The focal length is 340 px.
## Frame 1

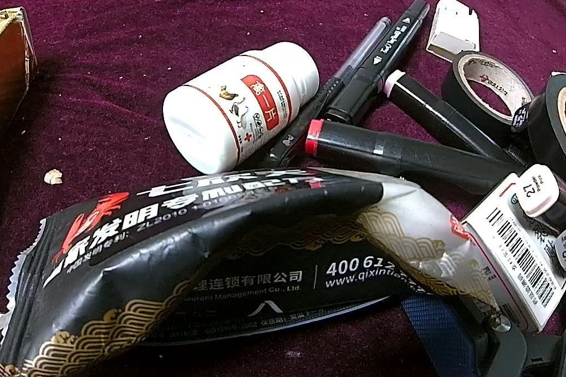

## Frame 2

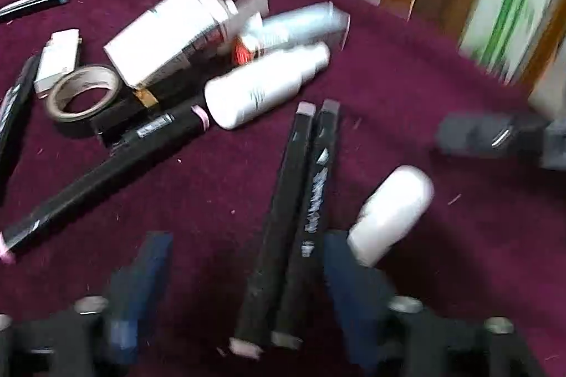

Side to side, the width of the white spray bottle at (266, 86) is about 1.3 inches.
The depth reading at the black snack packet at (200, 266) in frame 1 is 2.6 inches.
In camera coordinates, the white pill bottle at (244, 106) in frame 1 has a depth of 4.3 inches.
